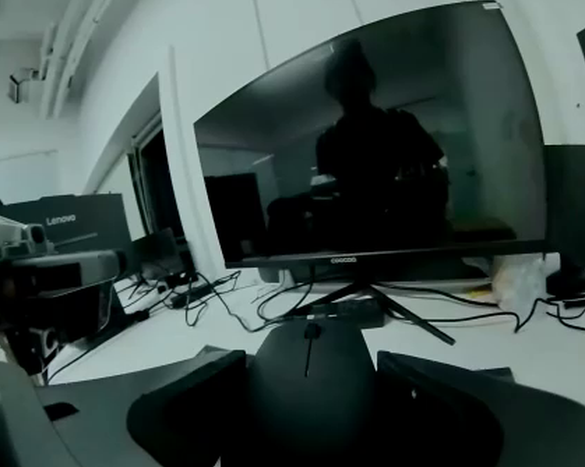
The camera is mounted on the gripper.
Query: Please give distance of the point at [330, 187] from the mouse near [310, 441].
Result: ~0.312 metres
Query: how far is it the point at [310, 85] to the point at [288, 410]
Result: I'd say 0.389 metres.
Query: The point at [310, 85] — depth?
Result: Roughly 0.302 metres.
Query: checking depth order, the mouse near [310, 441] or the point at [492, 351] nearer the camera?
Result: Pretty sure it's the mouse near [310, 441].
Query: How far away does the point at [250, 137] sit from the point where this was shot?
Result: The camera is 0.386 metres from the point at [250, 137].
